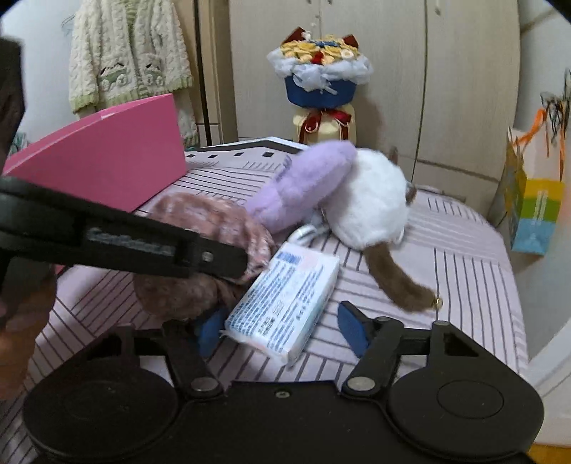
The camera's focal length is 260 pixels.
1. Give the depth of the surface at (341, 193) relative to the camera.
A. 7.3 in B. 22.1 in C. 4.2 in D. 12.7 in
A
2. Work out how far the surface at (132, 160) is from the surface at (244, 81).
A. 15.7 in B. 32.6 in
B
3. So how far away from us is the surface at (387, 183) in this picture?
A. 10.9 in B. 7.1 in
B
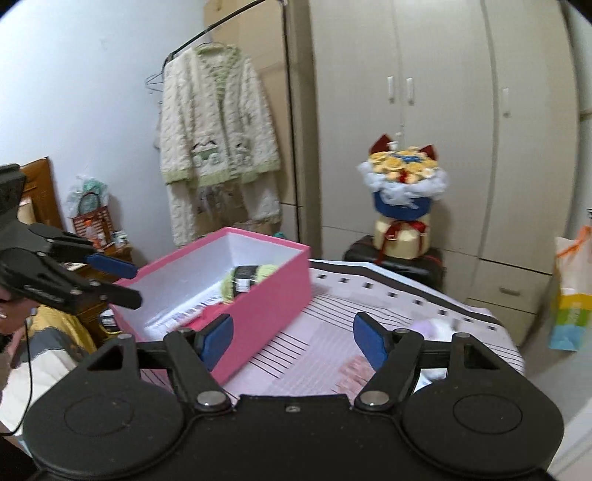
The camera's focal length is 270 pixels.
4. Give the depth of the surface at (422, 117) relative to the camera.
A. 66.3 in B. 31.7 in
B
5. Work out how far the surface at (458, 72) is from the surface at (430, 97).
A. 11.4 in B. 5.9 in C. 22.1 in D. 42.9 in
B
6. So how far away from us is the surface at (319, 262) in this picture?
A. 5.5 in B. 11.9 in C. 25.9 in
C
